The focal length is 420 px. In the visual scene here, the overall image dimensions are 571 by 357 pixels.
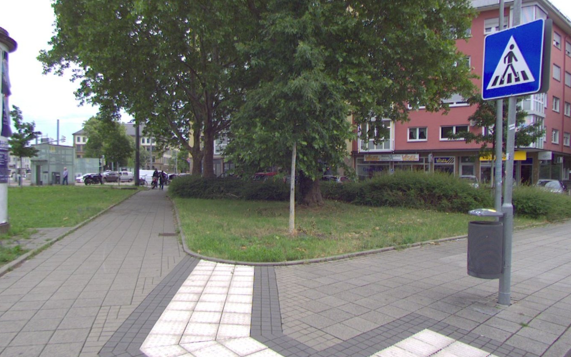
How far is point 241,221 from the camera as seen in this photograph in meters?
11.6

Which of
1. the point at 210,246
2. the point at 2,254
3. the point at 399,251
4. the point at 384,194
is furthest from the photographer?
the point at 384,194

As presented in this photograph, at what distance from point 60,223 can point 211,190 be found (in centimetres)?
1221

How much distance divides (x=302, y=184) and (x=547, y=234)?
8483 mm

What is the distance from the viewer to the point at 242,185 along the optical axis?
22.5 m

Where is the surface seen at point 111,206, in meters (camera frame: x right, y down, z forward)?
(-7.02, 1.08, 16.49)

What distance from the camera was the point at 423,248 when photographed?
28.0ft

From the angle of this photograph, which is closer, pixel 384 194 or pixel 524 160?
pixel 384 194

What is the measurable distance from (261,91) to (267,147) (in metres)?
3.17

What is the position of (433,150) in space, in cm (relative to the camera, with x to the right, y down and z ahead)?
(1317, -235, 3867)

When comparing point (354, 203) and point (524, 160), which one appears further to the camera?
point (524, 160)

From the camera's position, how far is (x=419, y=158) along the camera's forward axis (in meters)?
38.8

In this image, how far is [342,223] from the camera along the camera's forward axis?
39.8 ft

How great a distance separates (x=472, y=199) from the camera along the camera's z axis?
16.7m

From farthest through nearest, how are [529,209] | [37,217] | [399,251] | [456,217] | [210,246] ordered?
[529,209], [456,217], [37,217], [399,251], [210,246]

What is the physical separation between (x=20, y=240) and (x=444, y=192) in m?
15.0

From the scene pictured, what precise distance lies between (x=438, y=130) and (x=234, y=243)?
1344 inches

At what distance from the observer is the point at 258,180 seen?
23825mm

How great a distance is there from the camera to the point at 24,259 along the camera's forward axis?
626 centimetres

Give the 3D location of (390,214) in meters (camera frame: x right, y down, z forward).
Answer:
(3.72, 1.25, 15.36)

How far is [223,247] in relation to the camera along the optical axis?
7447 mm

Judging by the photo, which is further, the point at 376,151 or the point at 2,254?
the point at 376,151

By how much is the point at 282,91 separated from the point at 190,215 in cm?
633
